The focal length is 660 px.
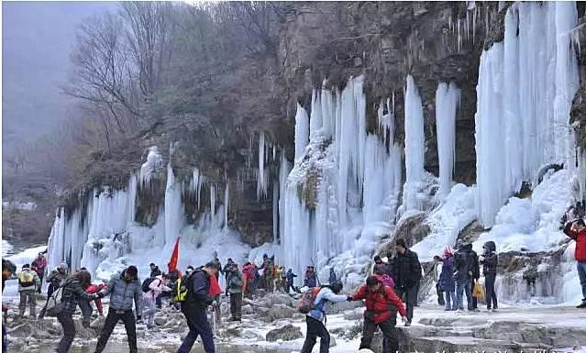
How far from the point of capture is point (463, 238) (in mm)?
17891

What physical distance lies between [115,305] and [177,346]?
3001mm

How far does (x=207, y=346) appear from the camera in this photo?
25.8 feet

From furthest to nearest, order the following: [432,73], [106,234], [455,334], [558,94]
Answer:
[106,234]
[432,73]
[558,94]
[455,334]

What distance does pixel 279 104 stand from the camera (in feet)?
105

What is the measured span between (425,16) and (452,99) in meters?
3.50

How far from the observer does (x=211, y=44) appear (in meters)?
40.9

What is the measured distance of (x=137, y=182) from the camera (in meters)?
34.0

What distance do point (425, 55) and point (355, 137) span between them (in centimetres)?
419

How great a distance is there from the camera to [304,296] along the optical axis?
7762 mm

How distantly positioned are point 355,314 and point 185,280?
6.40 metres

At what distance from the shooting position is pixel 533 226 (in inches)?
645

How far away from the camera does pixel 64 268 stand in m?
12.5

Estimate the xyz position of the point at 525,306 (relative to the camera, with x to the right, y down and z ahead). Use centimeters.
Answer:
(451, 253, 1283)

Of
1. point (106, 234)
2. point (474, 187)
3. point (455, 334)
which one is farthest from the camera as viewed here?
point (106, 234)

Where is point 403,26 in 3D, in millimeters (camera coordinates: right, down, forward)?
(4180, -5712, 25094)

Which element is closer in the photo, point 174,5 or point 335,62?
point 335,62

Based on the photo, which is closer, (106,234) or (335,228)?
(335,228)

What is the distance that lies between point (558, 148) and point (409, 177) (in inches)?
265

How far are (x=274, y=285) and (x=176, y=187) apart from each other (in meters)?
11.0

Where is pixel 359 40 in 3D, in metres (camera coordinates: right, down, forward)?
(2.80, -5.68, 27.67)

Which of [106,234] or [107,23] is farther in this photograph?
[107,23]

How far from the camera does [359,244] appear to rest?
23.0 m
